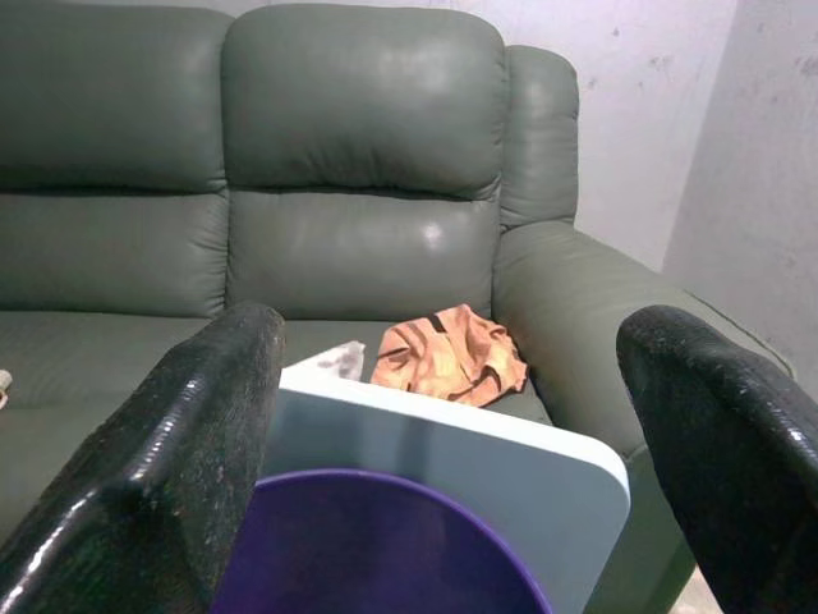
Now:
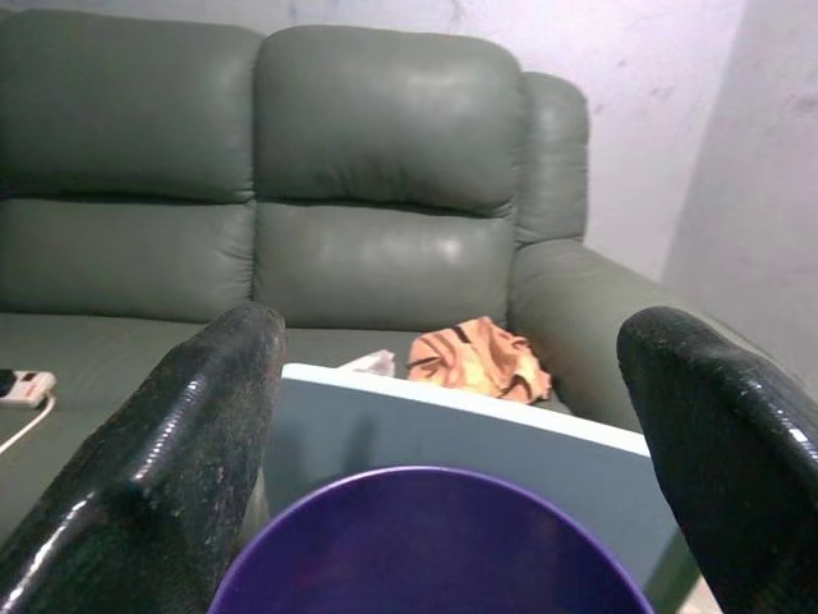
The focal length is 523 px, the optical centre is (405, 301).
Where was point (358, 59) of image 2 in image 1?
[327, 37]
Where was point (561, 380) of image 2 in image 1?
[538, 370]
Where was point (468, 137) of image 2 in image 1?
[444, 115]
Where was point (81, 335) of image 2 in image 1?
[50, 332]
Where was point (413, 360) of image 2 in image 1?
[383, 351]
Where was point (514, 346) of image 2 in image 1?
[492, 334]
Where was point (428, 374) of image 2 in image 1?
[397, 366]
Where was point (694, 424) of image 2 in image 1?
on the gripper
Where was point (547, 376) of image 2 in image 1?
[524, 366]
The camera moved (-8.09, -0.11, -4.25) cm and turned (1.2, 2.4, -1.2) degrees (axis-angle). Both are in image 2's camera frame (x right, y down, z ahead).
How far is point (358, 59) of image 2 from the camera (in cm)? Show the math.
Match in image 1: (327, 37)
Lens distortion: small
With the camera's turn undone = (327, 37) rotated by (-1.2, -2.4, 1.2) degrees = (311, 47)
Parallax in x = 311 - 358 = -47 px
Pixels from centre = 311 - 405 = -94 px
Depth = (focal length * move right - pixels from centre * move ahead) / parallax = (523 * (-8.09) - (-94) * (-4.25)) / (-47) = (-4231.07 - 399.5) / (-47) = -4630.57 / (-47) = 98.5 cm
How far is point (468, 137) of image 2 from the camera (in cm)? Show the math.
Match in image 1: (444, 115)
Lens distortion: small
With the camera's turn undone = (444, 115) rotated by (-1.2, -2.4, 1.2) degrees = (426, 128)
Parallax in x = 426 - 468 = -42 px
Pixels from centre = 426 - 405 = 21 px
Depth = (focal length * move right - pixels from centre * move ahead) / parallax = (523 * (-8.09) - 21 * (-4.25)) / (-42) = (-4231.07 - (-89.25)) / (-42) = -4141.82 / (-42) = 98.6 cm
